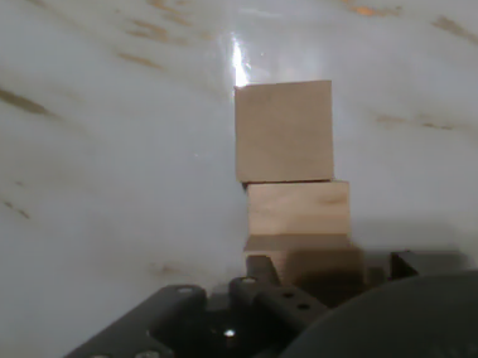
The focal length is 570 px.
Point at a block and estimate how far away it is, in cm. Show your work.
Position in the image: (283, 111)
Endpoints: (282, 83), (285, 180)
Size in pixels = √((285 - 282)² + (180 - 83)²) = 97 px
Actual size ≈ 4.8 cm
Depth = focal length · actual size / size in pixels = 570 · 4.8 / 97 = 28.2 cm
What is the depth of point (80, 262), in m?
0.34
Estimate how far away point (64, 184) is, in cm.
33.8
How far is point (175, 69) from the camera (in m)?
0.34
